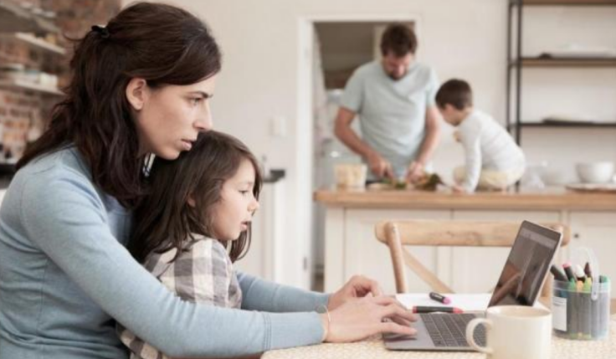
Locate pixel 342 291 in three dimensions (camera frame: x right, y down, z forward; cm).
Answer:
(7, 22, 150)

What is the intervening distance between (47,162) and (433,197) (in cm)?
204

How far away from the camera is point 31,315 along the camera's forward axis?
1.21 meters

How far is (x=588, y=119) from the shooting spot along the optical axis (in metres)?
4.97

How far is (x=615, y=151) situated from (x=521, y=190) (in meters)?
2.05

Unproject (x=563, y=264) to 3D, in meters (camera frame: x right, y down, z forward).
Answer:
(0.43, 0.14, 1.32)

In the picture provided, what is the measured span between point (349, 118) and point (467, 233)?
2.25 metres

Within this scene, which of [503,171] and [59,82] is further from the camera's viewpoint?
[59,82]

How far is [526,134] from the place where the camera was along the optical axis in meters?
5.12

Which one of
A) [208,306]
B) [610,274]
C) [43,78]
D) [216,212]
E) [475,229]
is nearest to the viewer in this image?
[208,306]

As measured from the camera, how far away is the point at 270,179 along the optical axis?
465 centimetres

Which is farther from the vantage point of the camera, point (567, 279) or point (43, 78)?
point (43, 78)

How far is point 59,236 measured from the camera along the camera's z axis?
1110mm

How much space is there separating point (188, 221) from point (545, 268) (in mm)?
593

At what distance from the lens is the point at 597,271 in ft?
4.18

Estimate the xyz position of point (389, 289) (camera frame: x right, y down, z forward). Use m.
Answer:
(0.32, 0.44, 3.08)

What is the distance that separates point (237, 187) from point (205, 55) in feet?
0.84

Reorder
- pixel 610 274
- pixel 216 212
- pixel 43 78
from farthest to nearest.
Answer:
pixel 43 78, pixel 610 274, pixel 216 212

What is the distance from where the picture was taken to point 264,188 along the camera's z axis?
465 cm

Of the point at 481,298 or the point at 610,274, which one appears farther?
the point at 610,274

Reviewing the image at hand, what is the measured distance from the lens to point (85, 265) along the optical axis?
3.61 ft

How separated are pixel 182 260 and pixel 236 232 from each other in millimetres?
178

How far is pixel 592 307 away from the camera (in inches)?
48.3
